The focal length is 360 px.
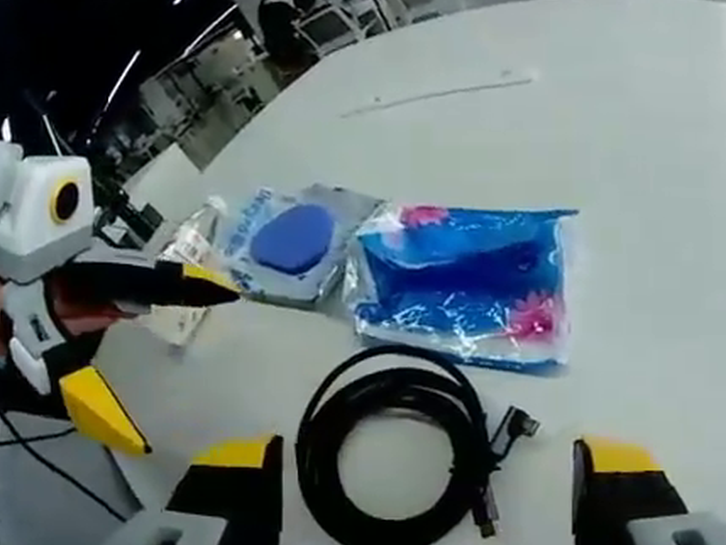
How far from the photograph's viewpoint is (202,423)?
0.864 ft

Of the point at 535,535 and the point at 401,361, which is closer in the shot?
the point at 535,535

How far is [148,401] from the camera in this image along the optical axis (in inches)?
12.98

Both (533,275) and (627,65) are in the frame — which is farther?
(627,65)

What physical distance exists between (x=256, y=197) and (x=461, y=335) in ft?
1.010

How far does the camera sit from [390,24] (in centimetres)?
303.8

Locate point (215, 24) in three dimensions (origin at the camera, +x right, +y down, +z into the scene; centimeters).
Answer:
(-246.1, -379.3, 421.0)

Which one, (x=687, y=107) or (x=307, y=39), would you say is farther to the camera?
(x=307, y=39)

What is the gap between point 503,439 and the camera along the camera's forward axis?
5.35 inches

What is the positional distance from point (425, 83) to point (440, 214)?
1.055ft

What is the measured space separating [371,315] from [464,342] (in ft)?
0.212

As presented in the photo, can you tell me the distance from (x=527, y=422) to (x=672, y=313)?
10.0cm

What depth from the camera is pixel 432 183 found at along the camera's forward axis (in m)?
0.300

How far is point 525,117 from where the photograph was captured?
301mm

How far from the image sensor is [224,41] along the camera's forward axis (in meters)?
4.364

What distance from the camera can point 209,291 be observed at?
0.247 m

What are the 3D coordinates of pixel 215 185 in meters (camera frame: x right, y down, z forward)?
(-0.296, -0.171, 0.653)

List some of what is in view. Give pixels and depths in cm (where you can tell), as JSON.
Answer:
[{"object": "clear plastic bottle", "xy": [190, 256]}, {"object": "long thin white strip", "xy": [440, 90], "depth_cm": 42.7}, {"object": "coiled black cable", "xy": [393, 447]}]
